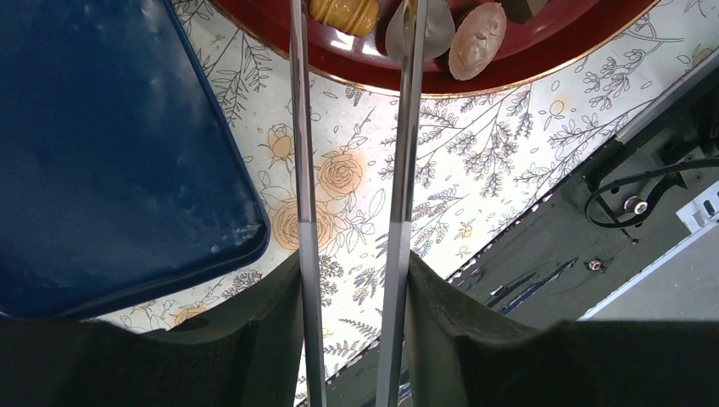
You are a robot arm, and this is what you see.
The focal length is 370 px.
### In gripper-forward terms, how far away is the round red plate @ <575, 25> from the tips? I need it in cm.
11.5

### Is the round red plate @ <575, 25> to the gripper's left or to its right?
right

